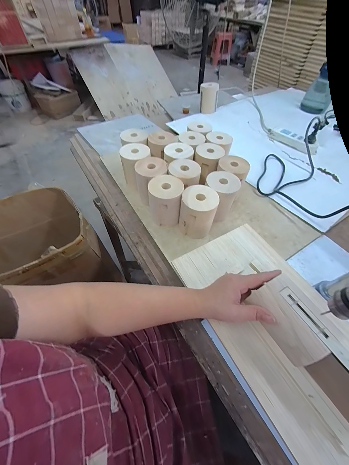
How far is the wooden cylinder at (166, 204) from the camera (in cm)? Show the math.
Endpoints: (166, 174), (166, 226)
Real size ~ 12.6 cm
Size in pixels = 226 - 174 = 52 px
Focal length ~ 180 px
Distance = focal length * real size / size in pixels = 180 * 12.6 / 52 = 43.6 cm
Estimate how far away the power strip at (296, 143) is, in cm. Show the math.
Endpoints: (270, 132), (317, 150)
Real size ~ 19.0 cm
Size in pixels = sqrt((317 - 270)**2 + (150 - 132)**2) = 50 px
Distance = focal length * real size / size in pixels = 180 * 19.0 / 50 = 68.4 cm
